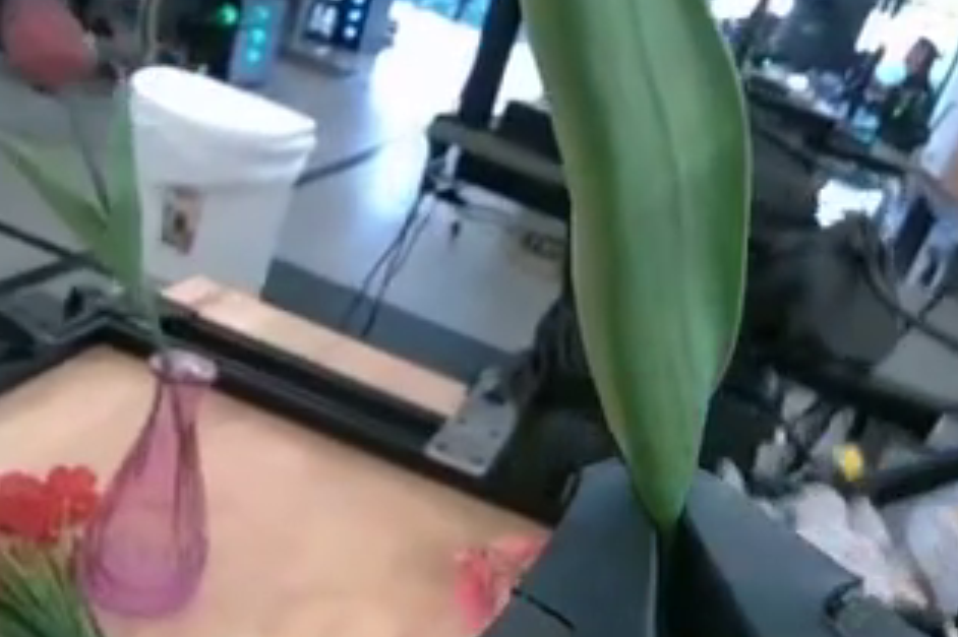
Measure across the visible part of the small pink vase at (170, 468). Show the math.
Real size ≈ 15.4 cm
Endpoints: (122, 614), (207, 360)
Size in the image = √((207 − 122)² + (614 − 360)²) = 268 px
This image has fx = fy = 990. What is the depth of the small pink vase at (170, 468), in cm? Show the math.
Depth = focal length × real size / size in the image = 990 × 15.4 / 268 = 56.9 cm
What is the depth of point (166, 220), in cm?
258.5
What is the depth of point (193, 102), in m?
2.57
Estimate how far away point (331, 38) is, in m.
5.12
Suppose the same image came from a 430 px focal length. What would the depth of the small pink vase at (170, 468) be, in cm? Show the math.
Depth = focal length × real size / size in the image = 430 × 15.4 / 268 = 24.7 cm
